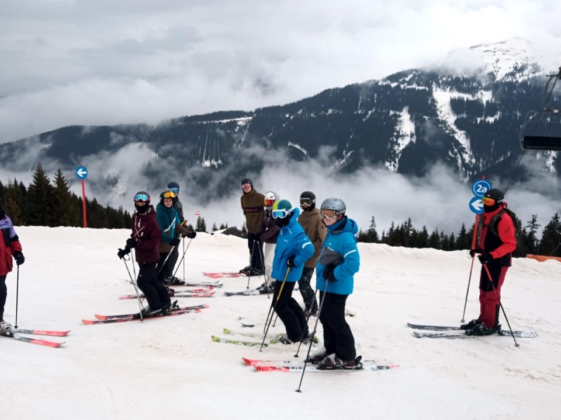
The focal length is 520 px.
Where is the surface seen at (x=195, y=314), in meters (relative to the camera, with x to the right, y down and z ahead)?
(-1.46, 1.79, 8.76)

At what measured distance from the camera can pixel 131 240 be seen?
811 cm

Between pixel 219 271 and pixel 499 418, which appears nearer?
pixel 499 418

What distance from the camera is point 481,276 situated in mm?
8488

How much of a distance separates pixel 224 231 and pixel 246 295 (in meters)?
23.3

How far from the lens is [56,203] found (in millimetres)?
57873

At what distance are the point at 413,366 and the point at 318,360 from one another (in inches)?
49.3

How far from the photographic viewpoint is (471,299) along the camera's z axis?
11592mm

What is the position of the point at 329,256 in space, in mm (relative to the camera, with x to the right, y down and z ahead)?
(576, 558, 6136)

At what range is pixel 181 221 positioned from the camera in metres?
11.0

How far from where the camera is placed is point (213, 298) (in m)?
10.3

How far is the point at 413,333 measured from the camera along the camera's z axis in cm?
828

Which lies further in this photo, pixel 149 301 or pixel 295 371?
pixel 149 301

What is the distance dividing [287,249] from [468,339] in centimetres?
337

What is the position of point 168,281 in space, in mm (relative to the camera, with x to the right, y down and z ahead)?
(-2502, 1599, 11431)

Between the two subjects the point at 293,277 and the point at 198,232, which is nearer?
the point at 293,277

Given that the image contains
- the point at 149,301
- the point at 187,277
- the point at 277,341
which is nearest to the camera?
the point at 277,341

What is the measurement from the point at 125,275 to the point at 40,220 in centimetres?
4915

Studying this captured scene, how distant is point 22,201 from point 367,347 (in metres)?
67.4

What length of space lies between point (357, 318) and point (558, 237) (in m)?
80.3

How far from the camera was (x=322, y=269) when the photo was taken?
6.24 m

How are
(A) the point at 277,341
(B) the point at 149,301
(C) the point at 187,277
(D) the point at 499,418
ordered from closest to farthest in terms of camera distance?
(D) the point at 499,418
(A) the point at 277,341
(B) the point at 149,301
(C) the point at 187,277

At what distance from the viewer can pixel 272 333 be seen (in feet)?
25.8
